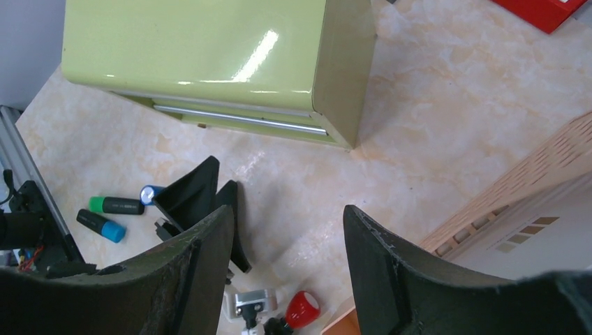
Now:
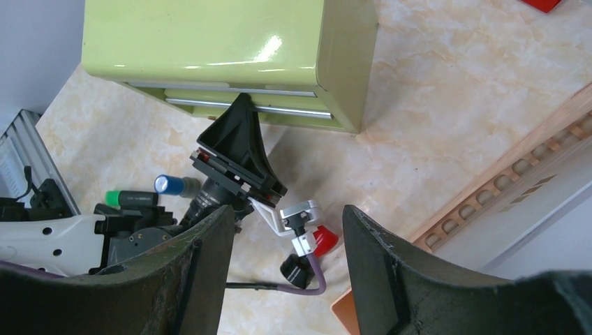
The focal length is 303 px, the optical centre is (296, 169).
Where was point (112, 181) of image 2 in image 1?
[96, 186]
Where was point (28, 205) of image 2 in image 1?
[8, 210]
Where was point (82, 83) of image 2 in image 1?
[65, 81]
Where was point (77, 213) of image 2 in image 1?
[59, 218]
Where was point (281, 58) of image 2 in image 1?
[275, 79]
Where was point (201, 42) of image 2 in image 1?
[190, 57]
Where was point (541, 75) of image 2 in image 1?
[540, 98]
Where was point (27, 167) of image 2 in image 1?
[8, 171]
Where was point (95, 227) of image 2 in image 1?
moved
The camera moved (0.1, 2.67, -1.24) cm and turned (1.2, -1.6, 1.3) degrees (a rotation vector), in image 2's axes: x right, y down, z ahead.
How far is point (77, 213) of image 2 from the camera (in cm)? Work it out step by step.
Same point in image 1: (59, 218)
Lens distortion: small
Without the rotation = (59, 218) rotated by (-1.2, 1.6, -1.3) degrees = (73, 229)
Disparity in y = 229 - 213 = 16 px
Pixels from centre = 229 - 169 = 60 px
Depth = (focal length * move down - pixels from centre * move ahead) / disparity = (303 * 2.67 - 60 * (-1.24)) / 16 = (809.01 - (-74.4)) / 16 = 883.41 / 16 = 55.2 cm
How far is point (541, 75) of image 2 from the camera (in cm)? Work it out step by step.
Same point in image 1: (540, 98)
Lens distortion: small
Without the rotation = (540, 98) rotated by (-1.2, 1.6, -1.3) degrees = (551, 97)
Disparity in y = 97 - 75 = 22 px
Pixels from centre = 97 - 169 = -72 px
Depth = (focal length * move down - pixels from centre * move ahead) / disparity = (303 * 2.67 - (-72) * (-1.24)) / 22 = (809.01 - 89.28) / 22 = 719.73 / 22 = 32.7 cm
